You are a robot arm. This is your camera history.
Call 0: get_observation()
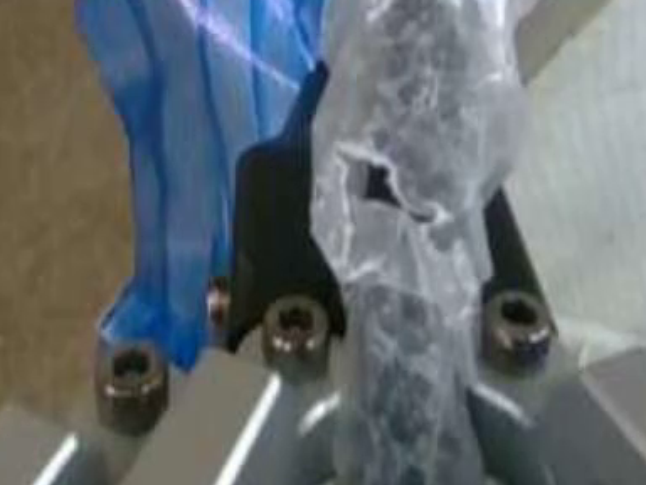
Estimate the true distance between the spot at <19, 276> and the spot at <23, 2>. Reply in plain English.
From the spot at <19, 276> to the spot at <23, 2> it is 173 millimeters.

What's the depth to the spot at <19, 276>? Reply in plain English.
From the look of it, the spot at <19, 276> is 496 millimeters from the camera.

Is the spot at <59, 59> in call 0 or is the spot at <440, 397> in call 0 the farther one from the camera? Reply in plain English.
Of the two, the spot at <59, 59> in call 0 and the spot at <440, 397> in call 0, the farther is the spot at <59, 59> in call 0.

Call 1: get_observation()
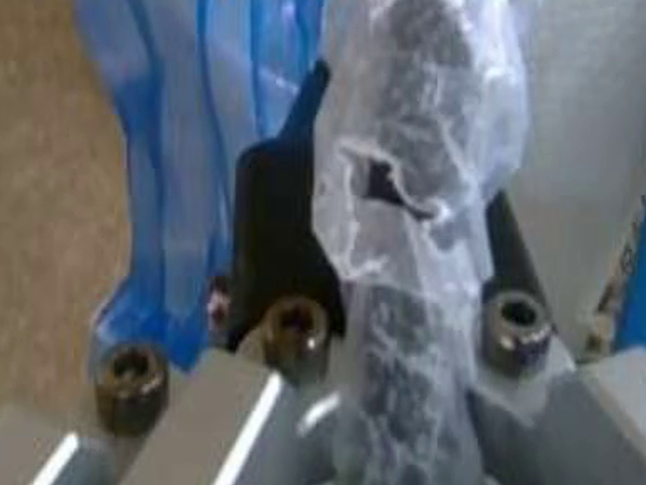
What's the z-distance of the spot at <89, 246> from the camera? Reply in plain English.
Looking through the camera, the spot at <89, 246> is about 504 millimeters away.

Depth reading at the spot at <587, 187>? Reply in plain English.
The distance between the lens and the spot at <587, 187> is 174 millimeters.

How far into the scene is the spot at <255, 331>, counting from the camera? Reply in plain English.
The spot at <255, 331> lies at roughly 108 millimeters from the camera.

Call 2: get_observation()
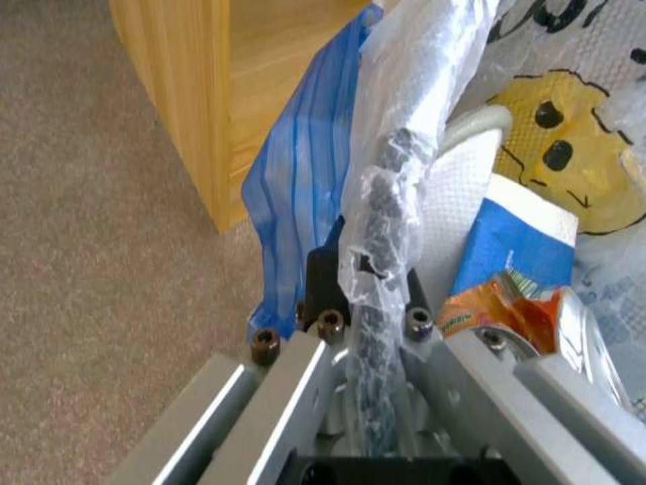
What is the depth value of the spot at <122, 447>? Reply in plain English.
Relative to the camera, the spot at <122, 447> sits at a depth of 341 millimeters.

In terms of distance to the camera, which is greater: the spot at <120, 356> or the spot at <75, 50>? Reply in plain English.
Comparing the spot at <120, 356> with the spot at <75, 50>, the object at greater depth is the spot at <75, 50>.

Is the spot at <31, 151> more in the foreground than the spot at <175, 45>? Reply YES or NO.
NO

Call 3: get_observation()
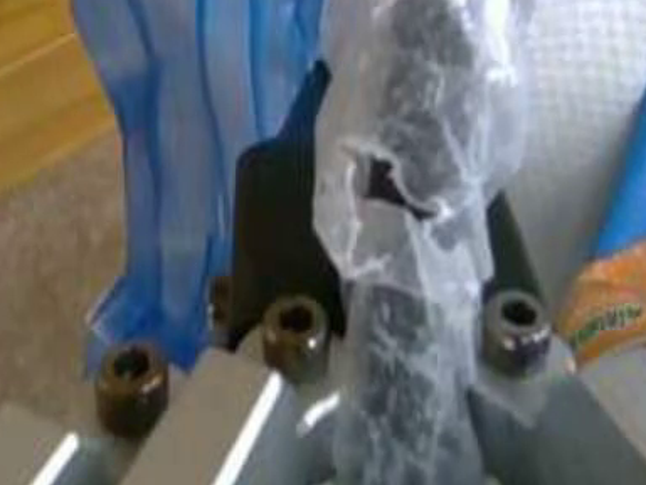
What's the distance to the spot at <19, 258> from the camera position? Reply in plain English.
The image puts the spot at <19, 258> at a depth of 439 millimeters.

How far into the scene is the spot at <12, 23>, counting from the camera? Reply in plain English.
The distance from the camera to the spot at <12, 23> comes out to 381 millimeters.

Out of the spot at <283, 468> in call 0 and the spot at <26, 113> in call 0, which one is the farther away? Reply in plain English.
Of the spot at <283, 468> in call 0 and the spot at <26, 113> in call 0, the camera is farther from the spot at <26, 113> in call 0.

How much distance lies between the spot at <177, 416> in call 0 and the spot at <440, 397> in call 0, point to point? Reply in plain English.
A string stretched from the spot at <177, 416> in call 0 to the spot at <440, 397> in call 0 would measure 33 millimeters.

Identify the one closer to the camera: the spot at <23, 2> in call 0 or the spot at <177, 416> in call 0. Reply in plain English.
Weighing the spot at <23, 2> in call 0 against the spot at <177, 416> in call 0 for camera distance, the nearer is the spot at <177, 416> in call 0.

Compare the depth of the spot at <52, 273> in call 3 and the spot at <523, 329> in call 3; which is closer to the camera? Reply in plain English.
In the depth comparison of the spot at <52, 273> in call 3 and the spot at <523, 329> in call 3, the closer one is the spot at <523, 329> in call 3.

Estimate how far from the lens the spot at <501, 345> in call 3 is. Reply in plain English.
Along the camera's viewing axis, the spot at <501, 345> in call 3 is 101 millimeters out.

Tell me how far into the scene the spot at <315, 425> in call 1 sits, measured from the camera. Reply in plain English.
The spot at <315, 425> in call 1 has a depth from the camera of 99 millimeters.

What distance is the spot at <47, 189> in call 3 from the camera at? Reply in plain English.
The camera sees the spot at <47, 189> in call 3 at a depth of 457 millimeters.

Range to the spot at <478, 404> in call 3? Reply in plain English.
The depth of the spot at <478, 404> in call 3 is 101 millimeters.

